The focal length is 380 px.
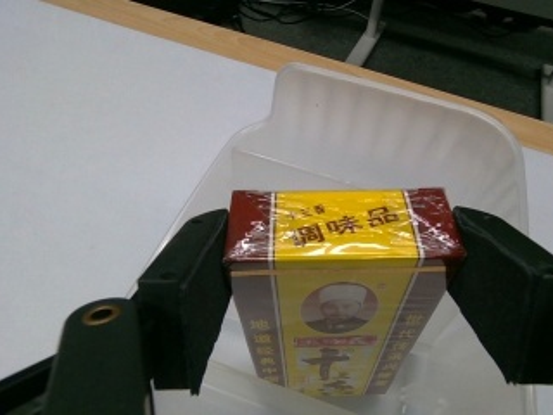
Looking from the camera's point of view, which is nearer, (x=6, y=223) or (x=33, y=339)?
(x=33, y=339)

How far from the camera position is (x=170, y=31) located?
0.41 metres

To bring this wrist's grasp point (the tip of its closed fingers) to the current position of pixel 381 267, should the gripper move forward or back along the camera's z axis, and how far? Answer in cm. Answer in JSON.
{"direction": "back", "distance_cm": 3.5}

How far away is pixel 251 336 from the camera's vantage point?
0.10 m

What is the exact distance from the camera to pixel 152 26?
1.359 ft

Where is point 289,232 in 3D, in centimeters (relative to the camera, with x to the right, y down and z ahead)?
(0.3, 0.5, 7.8)

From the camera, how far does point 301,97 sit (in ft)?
0.67

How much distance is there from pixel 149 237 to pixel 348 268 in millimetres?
190

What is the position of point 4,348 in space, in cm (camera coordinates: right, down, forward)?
(-13.8, 7.2, 20.3)

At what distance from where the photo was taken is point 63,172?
27.0 centimetres

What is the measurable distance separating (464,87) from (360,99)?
4.938ft

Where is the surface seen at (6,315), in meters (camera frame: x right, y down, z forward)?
(-0.144, 0.058, 0.213)

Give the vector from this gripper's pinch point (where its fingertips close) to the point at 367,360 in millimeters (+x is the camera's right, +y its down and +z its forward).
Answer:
(11, 44, 9)

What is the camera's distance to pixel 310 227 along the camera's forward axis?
0.257ft

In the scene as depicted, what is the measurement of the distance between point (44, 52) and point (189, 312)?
37.3cm

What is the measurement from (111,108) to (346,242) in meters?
0.29

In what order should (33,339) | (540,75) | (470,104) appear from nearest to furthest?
(33,339) → (470,104) → (540,75)

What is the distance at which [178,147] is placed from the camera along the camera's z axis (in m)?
0.29

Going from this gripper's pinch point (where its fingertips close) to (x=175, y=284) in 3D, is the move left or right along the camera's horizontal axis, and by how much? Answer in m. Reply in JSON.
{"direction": "left", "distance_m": 0.035}

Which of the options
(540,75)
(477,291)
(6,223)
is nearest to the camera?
(477,291)

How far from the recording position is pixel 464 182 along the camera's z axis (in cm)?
19.8

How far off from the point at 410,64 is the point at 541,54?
2.221 ft

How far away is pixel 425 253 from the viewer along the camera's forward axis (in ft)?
0.24

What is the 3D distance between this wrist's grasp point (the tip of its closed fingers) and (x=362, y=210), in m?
0.03

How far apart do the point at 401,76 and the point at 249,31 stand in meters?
0.67

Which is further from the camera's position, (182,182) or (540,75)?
(540,75)

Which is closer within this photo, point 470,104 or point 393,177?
point 393,177
